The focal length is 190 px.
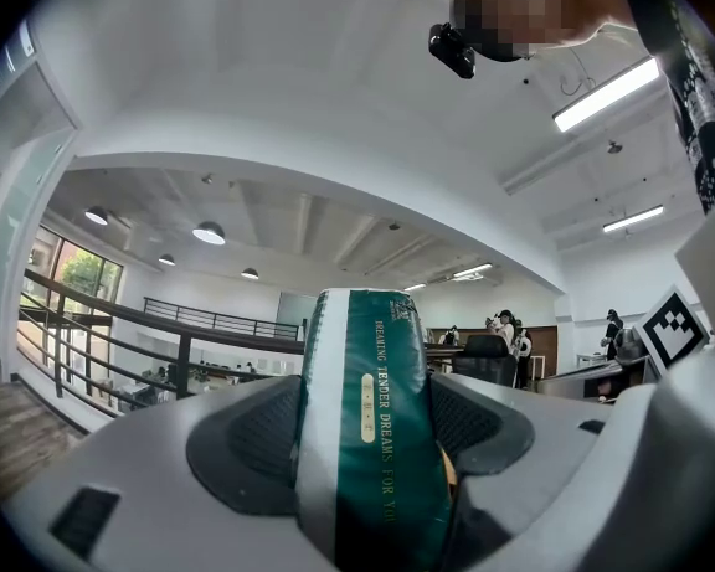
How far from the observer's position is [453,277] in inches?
189.50

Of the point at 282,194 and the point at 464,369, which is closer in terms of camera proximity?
the point at 464,369

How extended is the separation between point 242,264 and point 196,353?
340.0 centimetres

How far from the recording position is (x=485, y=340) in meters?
1.225

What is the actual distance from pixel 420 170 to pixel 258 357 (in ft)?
21.598

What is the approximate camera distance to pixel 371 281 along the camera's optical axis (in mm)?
7689

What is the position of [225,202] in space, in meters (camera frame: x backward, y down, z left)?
(-3.746, -1.963, 3.145)

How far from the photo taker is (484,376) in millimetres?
1118

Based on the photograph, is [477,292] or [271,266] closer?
[477,292]

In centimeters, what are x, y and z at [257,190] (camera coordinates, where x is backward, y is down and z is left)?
(-345.5, -200.1, 210.9)

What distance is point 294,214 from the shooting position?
4.260 m

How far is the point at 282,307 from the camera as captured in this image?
659.8 centimetres

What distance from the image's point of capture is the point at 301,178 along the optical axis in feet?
4.188

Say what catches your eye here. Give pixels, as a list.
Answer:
- packet (370, 442)

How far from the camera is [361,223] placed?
4.468 m

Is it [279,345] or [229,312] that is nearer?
[279,345]

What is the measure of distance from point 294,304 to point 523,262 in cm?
668.9

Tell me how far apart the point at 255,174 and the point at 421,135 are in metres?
1.962
